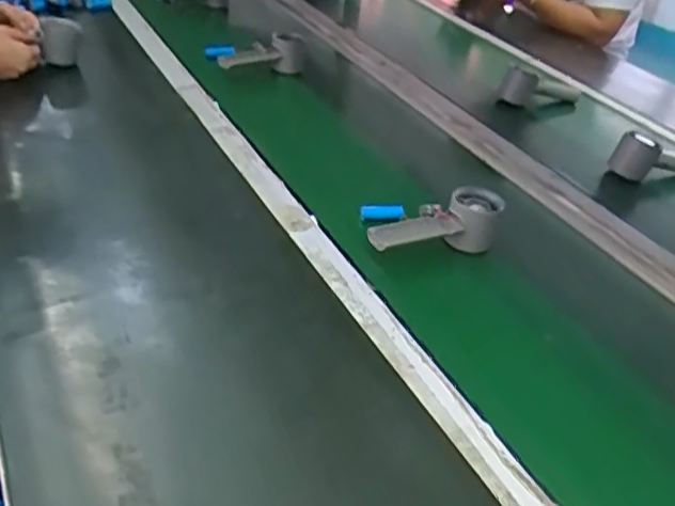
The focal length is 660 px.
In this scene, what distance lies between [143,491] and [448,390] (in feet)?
0.830

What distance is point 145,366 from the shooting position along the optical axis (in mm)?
534

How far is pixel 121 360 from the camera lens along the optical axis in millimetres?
533

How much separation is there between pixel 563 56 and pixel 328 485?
4.559 feet

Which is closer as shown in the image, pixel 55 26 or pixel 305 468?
pixel 305 468

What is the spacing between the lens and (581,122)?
1193 millimetres

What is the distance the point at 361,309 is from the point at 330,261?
7.3 cm

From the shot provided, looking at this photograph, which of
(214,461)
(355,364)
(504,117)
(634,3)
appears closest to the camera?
(214,461)

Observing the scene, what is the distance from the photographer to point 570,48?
5.098 feet

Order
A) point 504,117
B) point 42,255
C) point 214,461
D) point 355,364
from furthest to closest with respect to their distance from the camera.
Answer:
point 504,117 → point 42,255 → point 355,364 → point 214,461

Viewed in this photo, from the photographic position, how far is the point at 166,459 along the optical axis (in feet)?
1.517

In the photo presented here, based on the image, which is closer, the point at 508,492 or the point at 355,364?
the point at 508,492

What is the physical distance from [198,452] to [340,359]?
0.134 metres

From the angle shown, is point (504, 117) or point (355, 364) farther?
point (504, 117)

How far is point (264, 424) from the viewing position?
1.603 ft

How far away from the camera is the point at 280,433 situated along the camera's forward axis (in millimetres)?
483

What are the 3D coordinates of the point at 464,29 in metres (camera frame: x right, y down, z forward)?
(0.280, -0.495, 1.471)

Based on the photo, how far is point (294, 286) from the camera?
0.622m

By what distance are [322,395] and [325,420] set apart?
22 millimetres

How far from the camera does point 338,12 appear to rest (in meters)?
1.721

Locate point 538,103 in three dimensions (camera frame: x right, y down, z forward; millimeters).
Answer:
(343, -256, 1133)

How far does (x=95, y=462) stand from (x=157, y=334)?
0.129 meters

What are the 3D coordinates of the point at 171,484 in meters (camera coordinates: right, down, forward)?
(-0.112, 0.155, 0.447)
